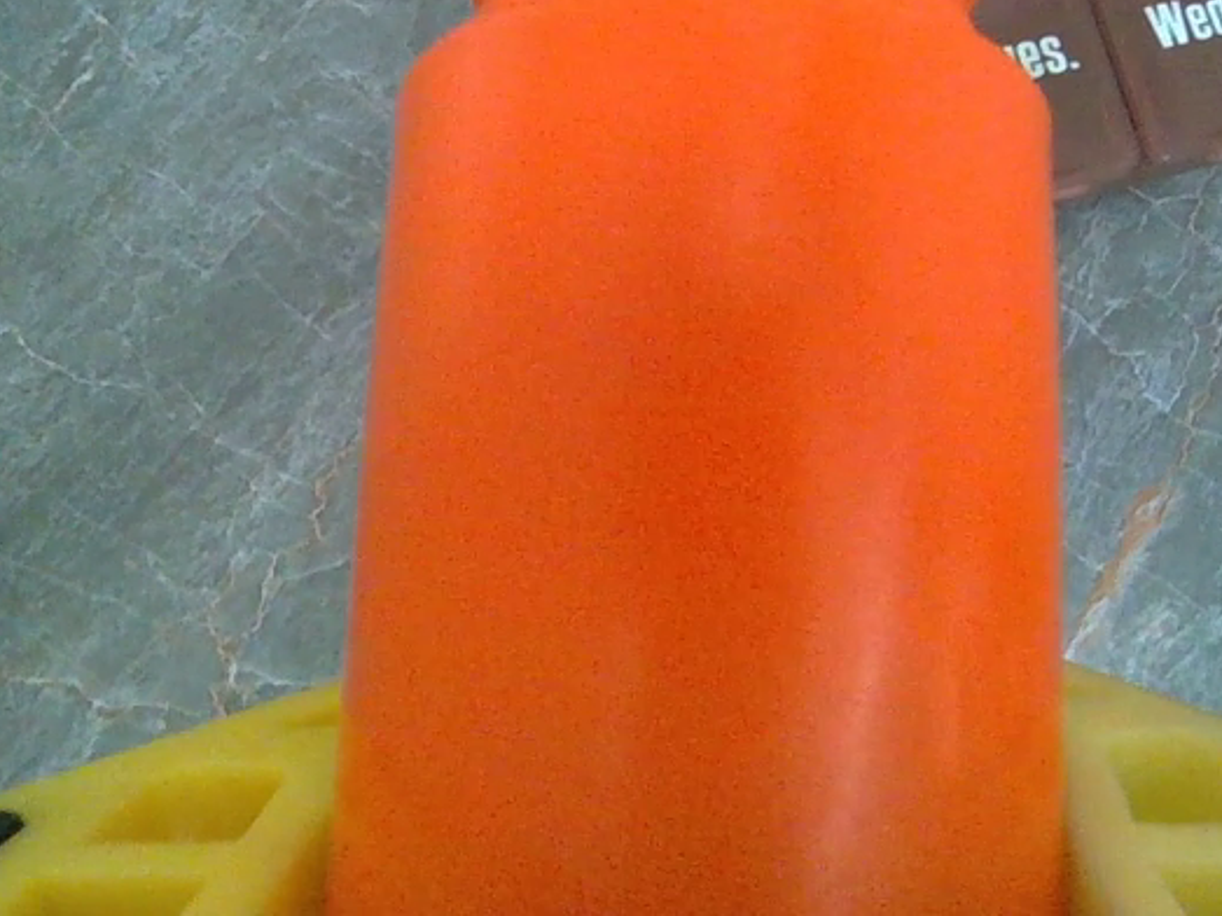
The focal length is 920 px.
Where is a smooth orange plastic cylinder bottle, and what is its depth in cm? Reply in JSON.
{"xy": [702, 648], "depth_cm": 5.4}
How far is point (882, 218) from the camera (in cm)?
5.8
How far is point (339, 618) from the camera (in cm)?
13.1
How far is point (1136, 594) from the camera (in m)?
0.146
